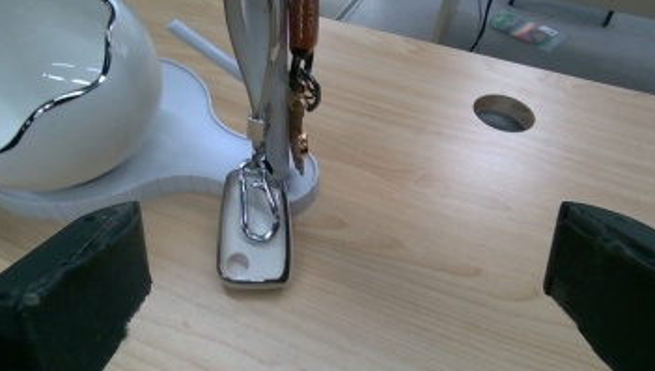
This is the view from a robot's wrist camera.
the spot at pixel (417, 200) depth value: 274 mm
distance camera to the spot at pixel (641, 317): 67 mm
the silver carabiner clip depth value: 232 mm
